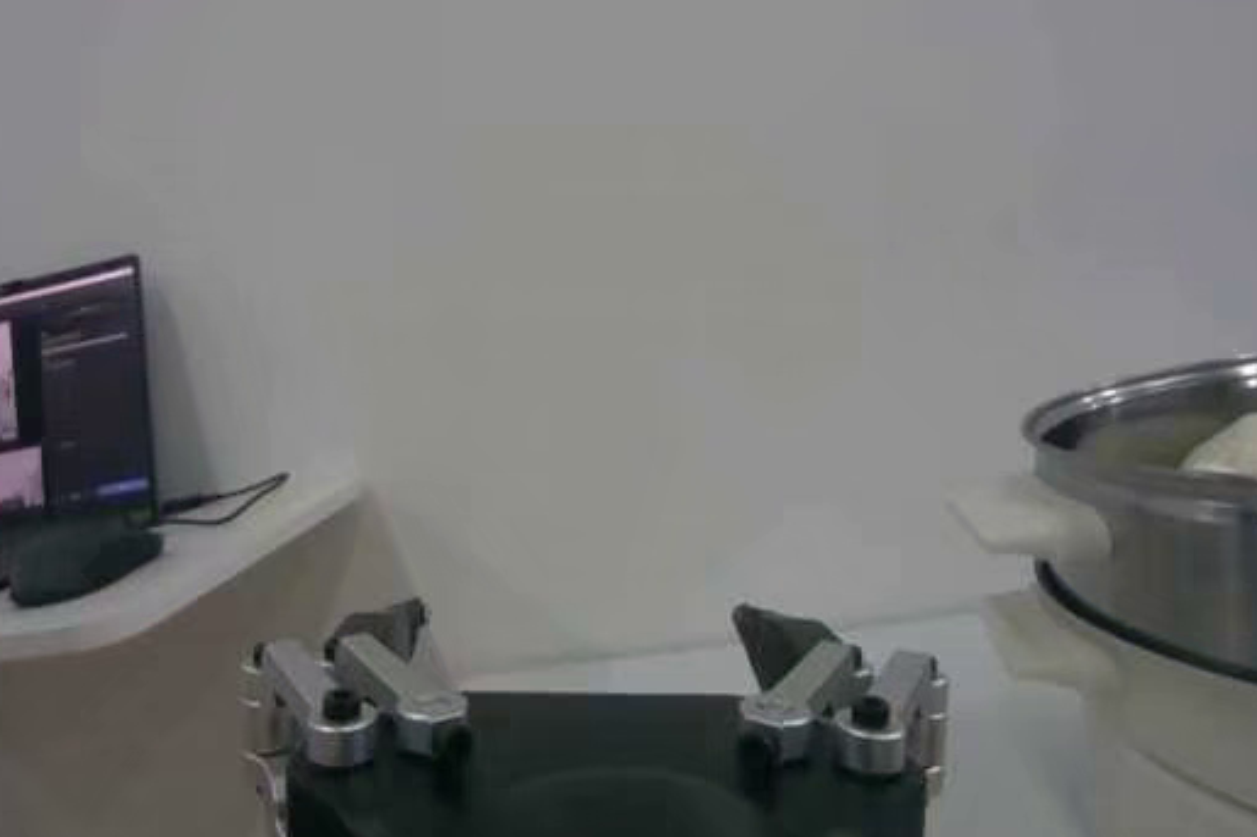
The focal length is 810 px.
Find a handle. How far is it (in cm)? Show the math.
Location: (1014, 511)
Opposite edges: (950, 503), (1109, 530)
Apparent size = √((1109 - 950)² + (530 - 503)²) = 161 px
Physical size ≈ 7.0 cm
Distance from the camera = focal length · physical size / apparent size = 810 · 7.0 / 161 = 35.2 cm
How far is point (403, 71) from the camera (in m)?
0.75
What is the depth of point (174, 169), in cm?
80.5
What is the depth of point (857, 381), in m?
0.70
